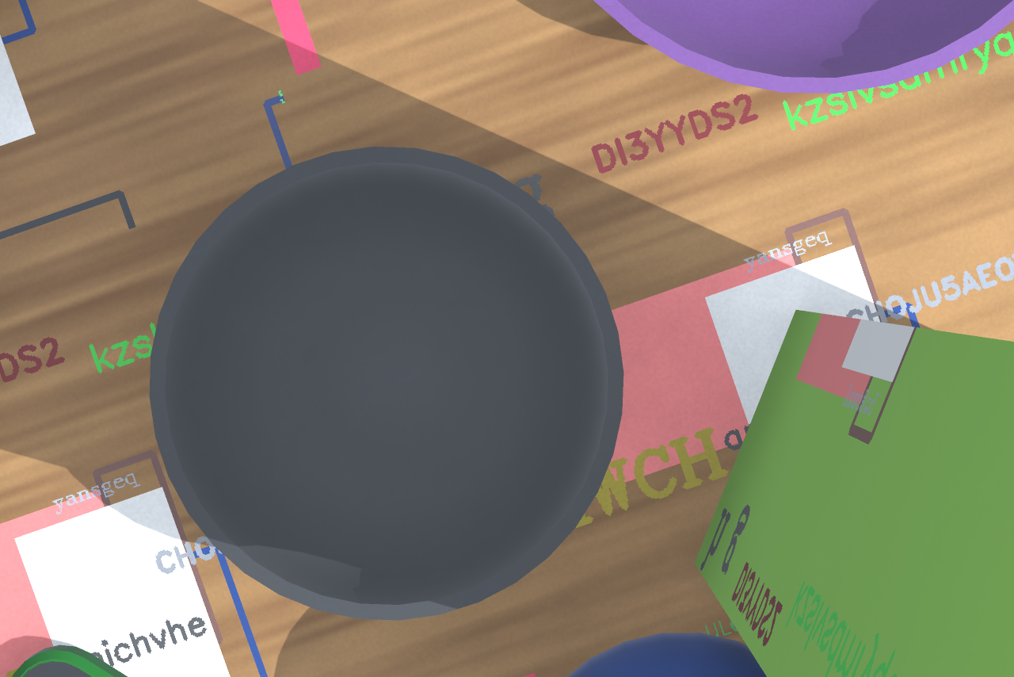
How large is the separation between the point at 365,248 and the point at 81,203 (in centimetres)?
6.0

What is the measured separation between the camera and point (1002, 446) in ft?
0.66

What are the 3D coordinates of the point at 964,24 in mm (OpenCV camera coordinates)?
(89, -61, 349)

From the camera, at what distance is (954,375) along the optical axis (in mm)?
234

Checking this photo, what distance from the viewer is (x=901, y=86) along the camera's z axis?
37.3 cm

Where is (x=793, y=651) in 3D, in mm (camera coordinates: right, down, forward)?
(42, 45, 262)

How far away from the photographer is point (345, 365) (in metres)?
0.37

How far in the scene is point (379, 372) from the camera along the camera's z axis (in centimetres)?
37.1

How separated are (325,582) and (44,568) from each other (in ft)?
0.22

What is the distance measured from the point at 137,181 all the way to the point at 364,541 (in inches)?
3.48

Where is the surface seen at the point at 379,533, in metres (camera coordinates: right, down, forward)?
(-0.026, 0.040, 0.367)

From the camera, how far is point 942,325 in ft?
1.23

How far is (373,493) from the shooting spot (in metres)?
0.37

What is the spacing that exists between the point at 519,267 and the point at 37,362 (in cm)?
10.3

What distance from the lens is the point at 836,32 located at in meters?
0.36

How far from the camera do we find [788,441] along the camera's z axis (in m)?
0.33

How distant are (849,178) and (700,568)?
86mm
